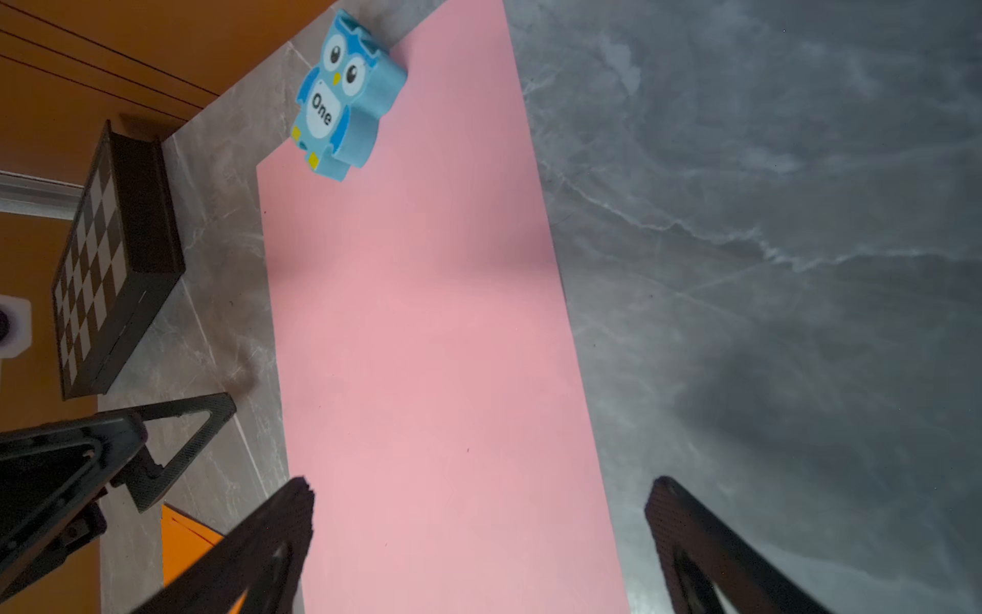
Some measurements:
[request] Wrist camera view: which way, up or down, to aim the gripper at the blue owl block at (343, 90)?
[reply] up
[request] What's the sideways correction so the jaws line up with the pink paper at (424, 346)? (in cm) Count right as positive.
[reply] -2.9
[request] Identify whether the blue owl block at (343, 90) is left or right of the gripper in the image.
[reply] left
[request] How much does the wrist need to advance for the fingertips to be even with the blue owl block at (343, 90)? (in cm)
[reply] 14.4
